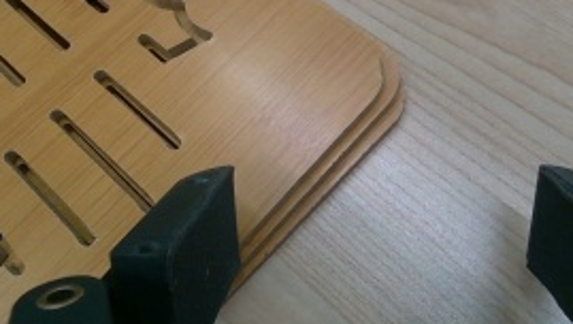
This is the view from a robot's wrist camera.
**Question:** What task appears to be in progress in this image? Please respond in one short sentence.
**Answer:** A gripper appears to be positioned to grasp one or more pieces from a stack.

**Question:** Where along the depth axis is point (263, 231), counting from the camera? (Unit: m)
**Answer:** about 0.11 m

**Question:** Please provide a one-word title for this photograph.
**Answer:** Stack

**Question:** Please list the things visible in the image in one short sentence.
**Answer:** The image shows a stack of flat, slotted wooden pieces, a pale wood-grain surface, and the dark fingers of a gripper.

